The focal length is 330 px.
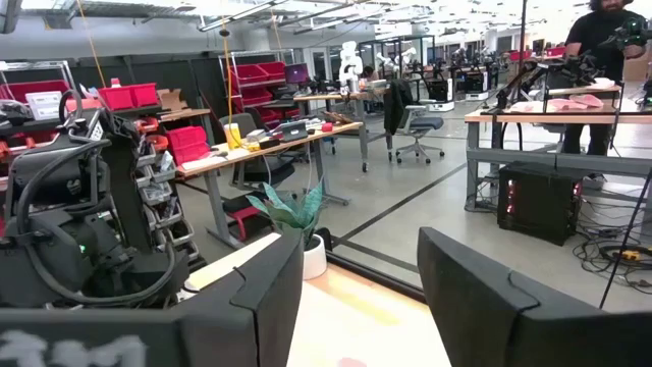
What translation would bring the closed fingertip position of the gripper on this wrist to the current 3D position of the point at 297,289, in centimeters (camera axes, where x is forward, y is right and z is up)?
(-1.6, -1.9, -1.1)

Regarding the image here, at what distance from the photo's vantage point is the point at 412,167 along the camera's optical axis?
404.4 centimetres

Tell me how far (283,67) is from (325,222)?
3.342 meters

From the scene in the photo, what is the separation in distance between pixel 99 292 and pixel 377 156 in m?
4.436

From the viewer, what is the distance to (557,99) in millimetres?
2484

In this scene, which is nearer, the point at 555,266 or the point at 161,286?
the point at 161,286

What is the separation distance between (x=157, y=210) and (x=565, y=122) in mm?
2860

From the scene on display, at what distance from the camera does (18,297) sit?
27.1cm

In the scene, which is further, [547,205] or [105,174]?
[547,205]

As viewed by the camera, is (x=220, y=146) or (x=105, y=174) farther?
(x=220, y=146)

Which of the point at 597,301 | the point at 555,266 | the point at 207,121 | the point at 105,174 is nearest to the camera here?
the point at 105,174

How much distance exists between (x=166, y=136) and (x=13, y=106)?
2.591 ft

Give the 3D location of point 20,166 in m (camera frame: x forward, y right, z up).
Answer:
(0.328, -0.312, 0.019)

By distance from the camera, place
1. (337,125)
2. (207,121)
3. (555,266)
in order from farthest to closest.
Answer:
1. (207,121)
2. (337,125)
3. (555,266)

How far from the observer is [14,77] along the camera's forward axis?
127.05 inches

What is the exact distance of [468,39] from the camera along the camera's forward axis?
5.015 meters

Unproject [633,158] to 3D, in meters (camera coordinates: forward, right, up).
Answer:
(2.143, 2.027, 0.176)

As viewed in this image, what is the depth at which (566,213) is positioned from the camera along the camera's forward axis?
2.197 metres

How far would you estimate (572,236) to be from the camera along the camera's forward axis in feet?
7.687

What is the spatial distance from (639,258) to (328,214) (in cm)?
224.4

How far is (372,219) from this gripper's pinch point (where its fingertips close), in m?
2.844

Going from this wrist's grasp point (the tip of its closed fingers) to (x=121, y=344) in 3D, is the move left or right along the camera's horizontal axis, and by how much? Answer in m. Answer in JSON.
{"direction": "left", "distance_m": 0.033}

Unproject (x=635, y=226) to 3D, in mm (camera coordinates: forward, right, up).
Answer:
(2264, 2155, -293)

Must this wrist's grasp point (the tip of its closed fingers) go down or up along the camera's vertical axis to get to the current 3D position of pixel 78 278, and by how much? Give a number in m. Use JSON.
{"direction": "down", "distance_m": 0.064}

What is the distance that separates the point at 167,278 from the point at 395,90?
4.155 metres

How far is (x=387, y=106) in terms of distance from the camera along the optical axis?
424.7cm

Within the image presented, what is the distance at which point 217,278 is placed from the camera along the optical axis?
0.786 meters
